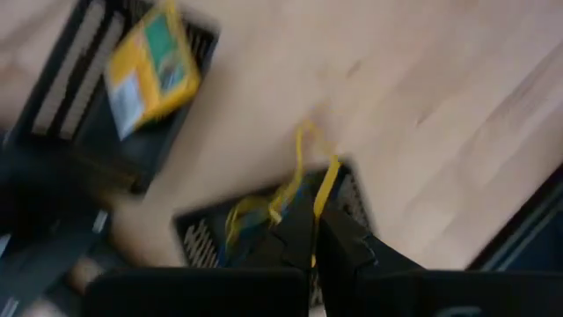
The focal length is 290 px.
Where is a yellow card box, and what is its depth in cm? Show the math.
Position in the image: (151, 75)
Opposite edges: (133, 28), (162, 115)
Span in the image = sqrt((162 - 133)^2 + (115 - 28)^2) = 92 px
True span: about 7.9 cm
Depth = focal length * true span / span in the image = 290 * 7.9 / 92 = 24.9 cm
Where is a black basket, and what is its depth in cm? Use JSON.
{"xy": [65, 121], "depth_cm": 25.3}
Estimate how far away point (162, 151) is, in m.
0.228
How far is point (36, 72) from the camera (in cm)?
27.2
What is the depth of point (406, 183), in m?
0.297
